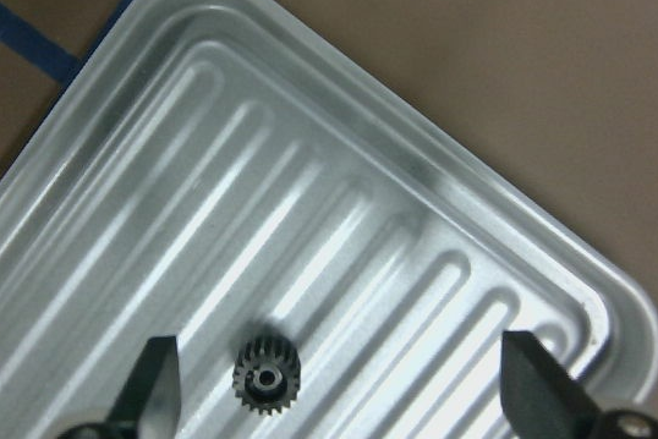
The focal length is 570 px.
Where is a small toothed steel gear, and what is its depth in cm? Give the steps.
Location: (266, 377)
Edges: (234, 374), (300, 374)
Size in pixels = 300 - 234 = 66 px
Real size ~ 2.0 cm
Depth = focal length * real size / size in pixels = 570 * 2.0 / 66 = 17.3 cm
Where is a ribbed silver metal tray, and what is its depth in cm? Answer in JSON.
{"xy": [223, 185], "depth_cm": 18.2}
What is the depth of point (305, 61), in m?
0.177
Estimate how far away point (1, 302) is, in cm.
18.6
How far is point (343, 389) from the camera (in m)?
0.186
